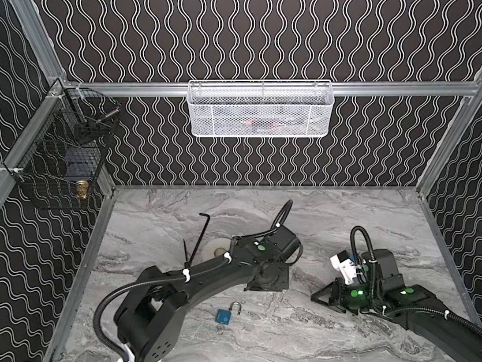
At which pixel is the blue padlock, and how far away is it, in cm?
(222, 316), 90.9 cm
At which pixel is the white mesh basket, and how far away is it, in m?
(288, 112), 0.958 m
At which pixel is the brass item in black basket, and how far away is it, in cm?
(80, 184), 82.4 cm
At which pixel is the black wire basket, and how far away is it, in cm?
(65, 161), 92.5 cm
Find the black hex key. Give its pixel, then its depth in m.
(203, 230), 1.098 m
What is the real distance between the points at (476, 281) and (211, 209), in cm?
85.2
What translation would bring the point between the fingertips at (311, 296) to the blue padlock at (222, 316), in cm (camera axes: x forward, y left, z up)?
7.7, 23.1, -7.3
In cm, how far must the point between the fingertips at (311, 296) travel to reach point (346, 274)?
10.9
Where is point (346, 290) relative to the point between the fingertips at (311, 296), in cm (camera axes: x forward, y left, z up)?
-8.7, -6.2, 3.1
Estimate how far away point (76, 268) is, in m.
1.054
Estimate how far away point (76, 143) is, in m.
0.920
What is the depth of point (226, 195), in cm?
120.0
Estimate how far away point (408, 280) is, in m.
0.991
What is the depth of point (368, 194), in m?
1.204
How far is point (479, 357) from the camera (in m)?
0.475
